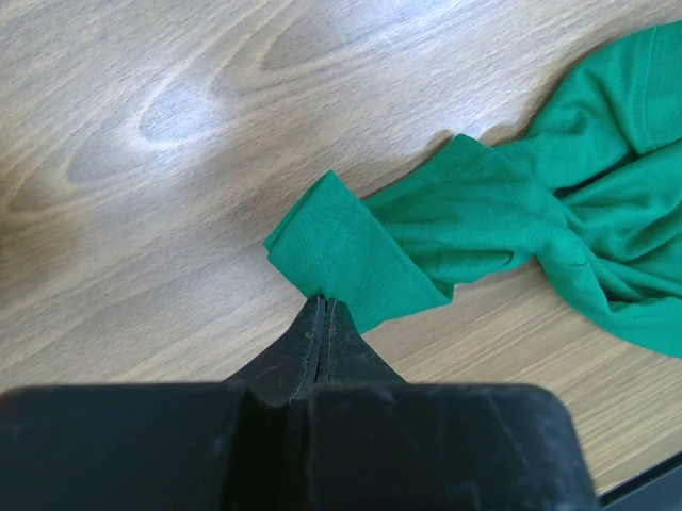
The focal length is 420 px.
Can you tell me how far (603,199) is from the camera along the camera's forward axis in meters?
0.211

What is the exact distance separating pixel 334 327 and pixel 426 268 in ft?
0.306

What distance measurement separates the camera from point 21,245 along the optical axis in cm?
17.7

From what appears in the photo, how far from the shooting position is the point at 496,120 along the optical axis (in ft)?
0.655

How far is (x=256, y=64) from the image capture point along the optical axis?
0.557 feet

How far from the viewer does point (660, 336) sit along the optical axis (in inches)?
9.85

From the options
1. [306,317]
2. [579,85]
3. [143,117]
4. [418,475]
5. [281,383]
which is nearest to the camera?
[418,475]

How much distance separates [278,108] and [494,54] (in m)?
0.101

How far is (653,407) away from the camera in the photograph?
0.308 m

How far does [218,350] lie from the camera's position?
21.5 centimetres

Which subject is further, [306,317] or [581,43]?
[581,43]

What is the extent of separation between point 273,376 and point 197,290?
133 millimetres

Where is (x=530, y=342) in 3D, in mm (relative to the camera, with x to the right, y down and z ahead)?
(116, 50, 258)

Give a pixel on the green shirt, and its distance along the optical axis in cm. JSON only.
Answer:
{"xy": [502, 202], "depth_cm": 19.2}

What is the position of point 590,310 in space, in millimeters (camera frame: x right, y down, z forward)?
(141, 28, 235)

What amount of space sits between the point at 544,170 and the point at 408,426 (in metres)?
0.196

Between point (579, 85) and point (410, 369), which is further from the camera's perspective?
point (410, 369)

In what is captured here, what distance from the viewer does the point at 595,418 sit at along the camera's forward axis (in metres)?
0.299
